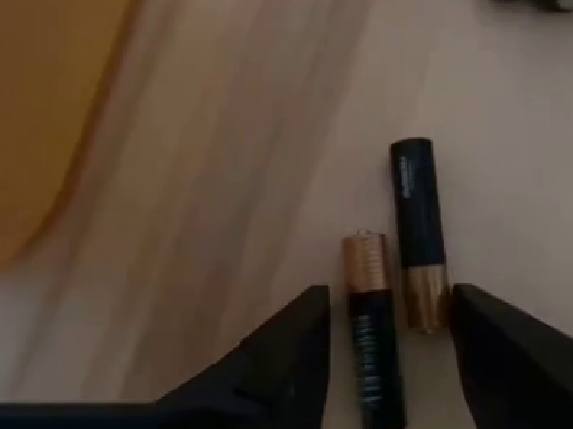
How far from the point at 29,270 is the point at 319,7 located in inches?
3.83

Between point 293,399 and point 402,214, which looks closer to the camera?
point 293,399

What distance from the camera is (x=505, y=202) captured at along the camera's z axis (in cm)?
10.6

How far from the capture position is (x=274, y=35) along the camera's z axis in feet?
0.401

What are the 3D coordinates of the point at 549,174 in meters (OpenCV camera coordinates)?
(0.063, -0.010, 0.105)

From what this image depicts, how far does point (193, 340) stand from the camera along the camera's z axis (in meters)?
0.112

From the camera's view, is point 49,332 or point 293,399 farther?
point 49,332

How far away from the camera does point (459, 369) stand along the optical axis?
93 millimetres

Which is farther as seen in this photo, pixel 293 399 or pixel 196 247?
pixel 196 247

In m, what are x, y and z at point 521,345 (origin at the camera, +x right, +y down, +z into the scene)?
(0.036, 0.020, 0.068)

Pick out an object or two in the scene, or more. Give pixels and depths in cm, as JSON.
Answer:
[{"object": "black battery", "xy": [375, 332], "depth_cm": 10.0}]

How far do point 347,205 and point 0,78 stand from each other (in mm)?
72

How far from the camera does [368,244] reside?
0.103 m

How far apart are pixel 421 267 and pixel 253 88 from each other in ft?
0.200

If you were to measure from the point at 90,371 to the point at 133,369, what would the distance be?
0.010 metres

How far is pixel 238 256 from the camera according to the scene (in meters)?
0.114

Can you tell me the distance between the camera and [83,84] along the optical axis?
11.5 cm

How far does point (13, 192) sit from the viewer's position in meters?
0.104
